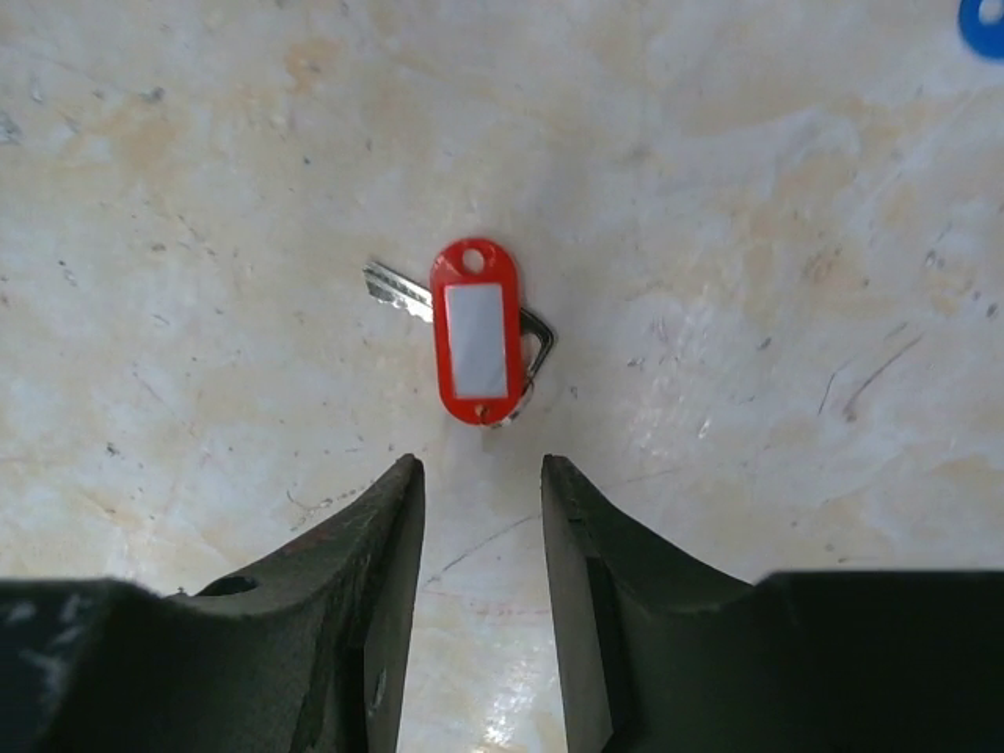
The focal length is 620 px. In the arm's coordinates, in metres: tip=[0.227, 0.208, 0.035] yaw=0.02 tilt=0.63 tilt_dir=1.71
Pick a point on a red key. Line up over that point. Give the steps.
Red key: pixel (476, 330)
Spot straight below the gripper: (494, 434)
Gap right in the picture ≈ -0.005 m
Gap up in the picture ≈ 0.029 m
Picture right, in the arm's axes = (cos(yaw), sin(yaw)) = (cos(0.02), sin(0.02)) = (1.000, 0.020)
Picture up, in the arm's axes = (-sin(yaw), cos(yaw)) = (-0.020, 1.000)
Move = gap right * picture right + gap up * picture up = -0.005 * (1.000, 0.020) + 0.029 * (-0.020, 1.000) = (-0.006, 0.029) m
Target = tip + move = (0.227, 0.208) + (-0.006, 0.029) = (0.221, 0.237) m
Length of the move = sqrt((-0.006)^2 + 0.029^2) = 0.030 m
Lined up before moving (within 0.02 m)? 0.030 >= 0.02, so no
